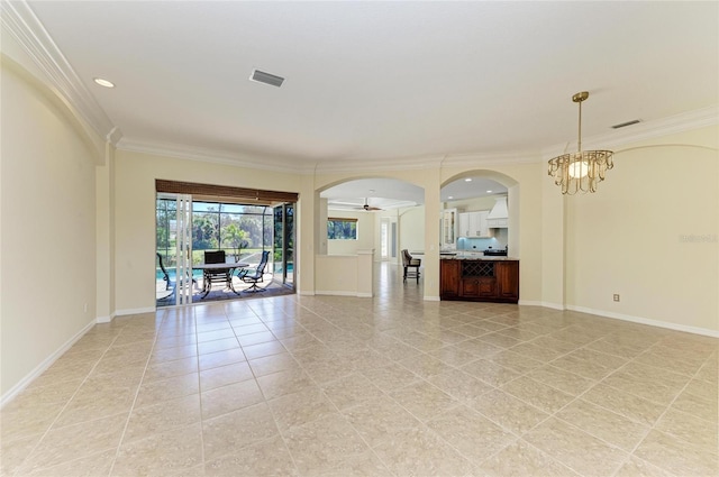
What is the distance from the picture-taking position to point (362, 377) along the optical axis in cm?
282

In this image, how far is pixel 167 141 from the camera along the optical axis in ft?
16.7

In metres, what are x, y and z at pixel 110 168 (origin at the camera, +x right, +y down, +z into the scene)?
(-3.97, -1.11, 4.68)

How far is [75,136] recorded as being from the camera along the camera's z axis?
146 inches

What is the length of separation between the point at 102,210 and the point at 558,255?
7721 mm

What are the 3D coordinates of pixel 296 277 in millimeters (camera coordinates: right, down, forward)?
(-1535, 951, 7105)

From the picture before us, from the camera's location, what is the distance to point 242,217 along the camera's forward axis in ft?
32.7

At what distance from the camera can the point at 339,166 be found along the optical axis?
6.58m

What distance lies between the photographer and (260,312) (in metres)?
5.25

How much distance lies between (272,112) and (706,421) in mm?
5101

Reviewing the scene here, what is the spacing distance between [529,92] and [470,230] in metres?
7.38

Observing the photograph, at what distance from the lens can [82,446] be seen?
1886 mm

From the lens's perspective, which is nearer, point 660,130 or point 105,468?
point 105,468

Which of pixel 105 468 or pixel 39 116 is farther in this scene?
pixel 39 116

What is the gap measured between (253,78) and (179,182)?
3348 mm

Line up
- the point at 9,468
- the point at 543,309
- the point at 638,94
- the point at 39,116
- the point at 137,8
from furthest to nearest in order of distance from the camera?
the point at 543,309
the point at 638,94
the point at 39,116
the point at 137,8
the point at 9,468

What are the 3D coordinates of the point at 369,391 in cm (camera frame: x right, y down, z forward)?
(8, 134, 258)

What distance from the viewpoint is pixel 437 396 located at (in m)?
2.49

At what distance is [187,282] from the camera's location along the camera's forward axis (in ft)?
18.7

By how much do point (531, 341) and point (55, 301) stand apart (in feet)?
18.4

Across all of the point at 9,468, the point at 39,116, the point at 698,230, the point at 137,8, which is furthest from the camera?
the point at 698,230

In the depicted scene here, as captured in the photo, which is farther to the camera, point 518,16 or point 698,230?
point 698,230

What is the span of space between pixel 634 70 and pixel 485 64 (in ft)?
4.98
